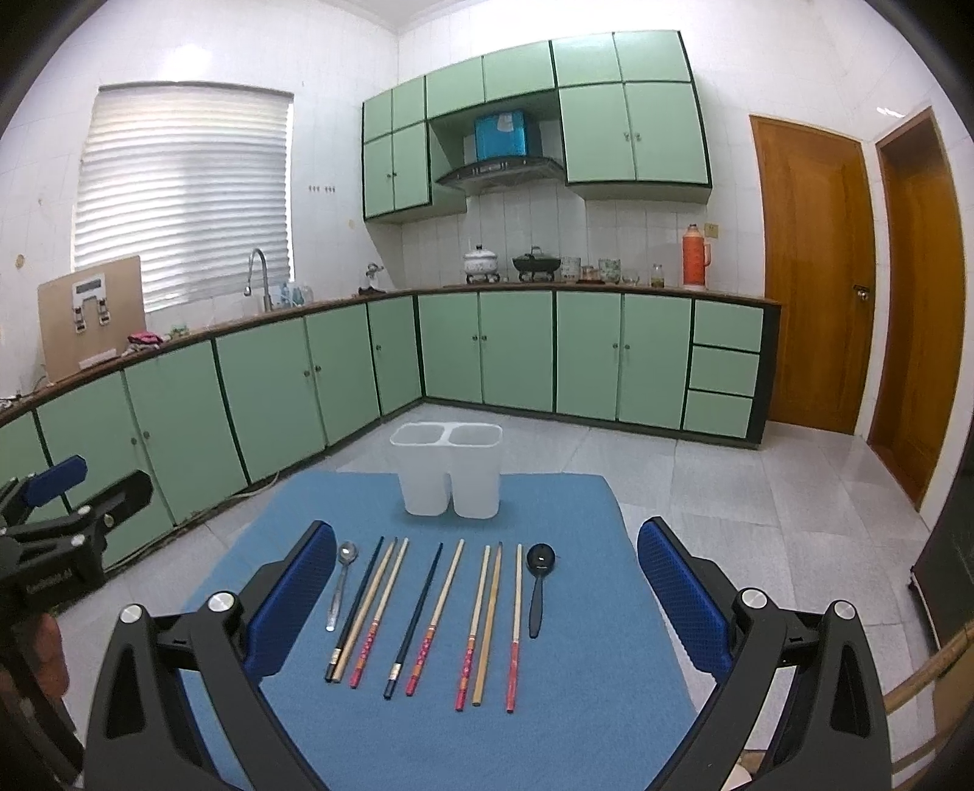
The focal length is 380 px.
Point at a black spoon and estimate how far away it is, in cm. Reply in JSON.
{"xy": [539, 581], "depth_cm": 40.7}
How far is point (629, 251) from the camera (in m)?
2.112
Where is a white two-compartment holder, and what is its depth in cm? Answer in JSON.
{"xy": [447, 469], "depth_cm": 51.0}
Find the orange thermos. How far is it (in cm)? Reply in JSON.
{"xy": [694, 259], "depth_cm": 155.4}
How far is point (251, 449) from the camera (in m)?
1.461
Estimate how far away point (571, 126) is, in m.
1.574
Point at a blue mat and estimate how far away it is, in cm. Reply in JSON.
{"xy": [584, 718], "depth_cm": 23.6}
